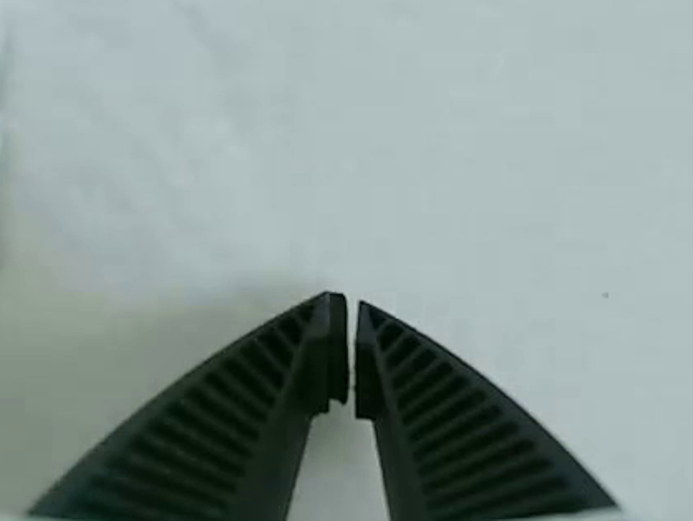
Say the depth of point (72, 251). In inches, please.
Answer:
5.5
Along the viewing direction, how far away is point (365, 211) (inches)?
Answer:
5.3
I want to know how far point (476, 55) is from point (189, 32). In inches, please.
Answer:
2.1
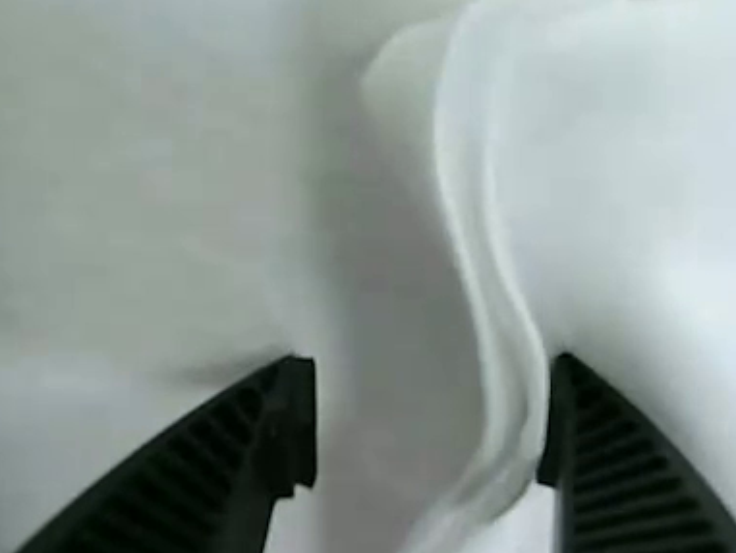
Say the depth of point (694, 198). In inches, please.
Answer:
4.7
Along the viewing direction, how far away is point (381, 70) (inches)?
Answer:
4.6
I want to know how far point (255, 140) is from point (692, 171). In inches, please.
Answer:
2.3
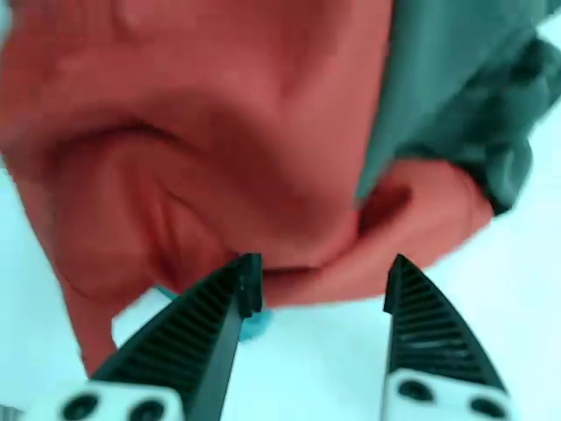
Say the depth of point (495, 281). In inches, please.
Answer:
8.7
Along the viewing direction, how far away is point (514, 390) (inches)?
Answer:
9.4
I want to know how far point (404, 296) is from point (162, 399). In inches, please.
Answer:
2.5
